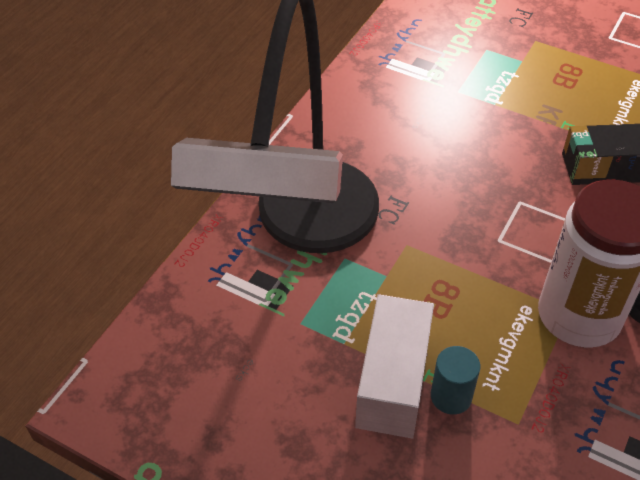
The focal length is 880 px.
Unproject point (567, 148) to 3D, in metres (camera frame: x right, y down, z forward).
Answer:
(0.255, -0.094, 0.907)

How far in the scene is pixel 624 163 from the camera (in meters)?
0.877

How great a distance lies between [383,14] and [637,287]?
1.697 feet

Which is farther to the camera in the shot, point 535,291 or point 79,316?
point 79,316

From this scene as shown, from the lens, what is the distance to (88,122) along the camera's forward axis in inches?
90.46

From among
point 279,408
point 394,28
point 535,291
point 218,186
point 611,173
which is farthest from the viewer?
point 394,28

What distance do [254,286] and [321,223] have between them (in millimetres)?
89

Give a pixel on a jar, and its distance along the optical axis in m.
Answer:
(594,266), 0.688 m

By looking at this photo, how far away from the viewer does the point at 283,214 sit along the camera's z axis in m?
0.851

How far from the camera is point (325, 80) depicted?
1.004 metres

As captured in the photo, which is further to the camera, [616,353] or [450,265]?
[450,265]

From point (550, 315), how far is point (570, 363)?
45 mm

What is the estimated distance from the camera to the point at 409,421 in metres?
0.698

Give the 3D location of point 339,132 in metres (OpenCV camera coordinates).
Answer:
(0.021, -0.116, 0.949)

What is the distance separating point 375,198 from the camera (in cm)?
86.6

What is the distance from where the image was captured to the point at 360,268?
83.2cm

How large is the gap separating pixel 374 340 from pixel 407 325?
31 millimetres

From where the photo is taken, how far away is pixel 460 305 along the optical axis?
80.4 cm
